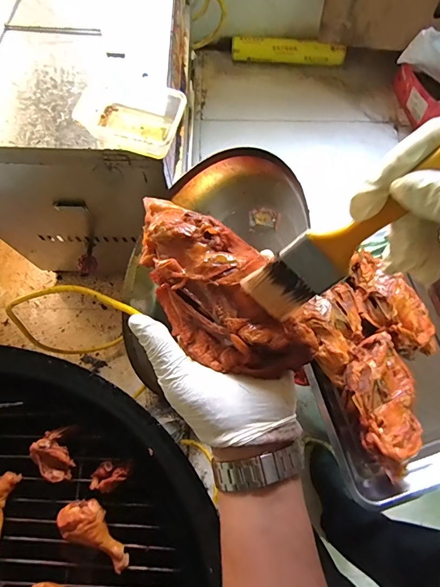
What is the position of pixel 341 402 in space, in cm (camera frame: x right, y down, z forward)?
(19.5, 17.5, 62.2)

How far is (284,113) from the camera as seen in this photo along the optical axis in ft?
5.212

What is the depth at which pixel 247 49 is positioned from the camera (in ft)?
5.154

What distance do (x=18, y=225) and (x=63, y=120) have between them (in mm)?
417

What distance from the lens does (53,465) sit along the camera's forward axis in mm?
534

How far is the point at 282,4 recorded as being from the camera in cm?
142.6

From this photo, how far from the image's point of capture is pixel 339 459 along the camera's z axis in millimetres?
559

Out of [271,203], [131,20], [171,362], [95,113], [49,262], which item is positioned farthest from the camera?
[49,262]

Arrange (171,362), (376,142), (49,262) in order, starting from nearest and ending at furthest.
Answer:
(171,362), (49,262), (376,142)

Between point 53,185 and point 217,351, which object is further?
point 53,185

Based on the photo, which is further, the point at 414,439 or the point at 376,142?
the point at 376,142

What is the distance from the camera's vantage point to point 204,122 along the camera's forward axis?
5.086 ft

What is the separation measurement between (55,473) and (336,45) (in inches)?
66.95

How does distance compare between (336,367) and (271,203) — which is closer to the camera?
(336,367)

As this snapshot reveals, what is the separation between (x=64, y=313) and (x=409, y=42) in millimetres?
1575

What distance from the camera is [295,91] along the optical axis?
1610 mm

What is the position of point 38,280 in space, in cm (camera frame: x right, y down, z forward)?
(-64.3, -4.7, 137.0)

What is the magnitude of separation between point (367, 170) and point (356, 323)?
109.1cm

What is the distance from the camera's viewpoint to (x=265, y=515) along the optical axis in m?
0.278

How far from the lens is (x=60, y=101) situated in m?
0.712

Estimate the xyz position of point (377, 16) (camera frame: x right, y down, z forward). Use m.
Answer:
(0.550, -0.965, 1.344)

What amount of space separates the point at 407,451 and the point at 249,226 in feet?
1.951

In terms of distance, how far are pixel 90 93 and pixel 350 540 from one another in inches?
46.61
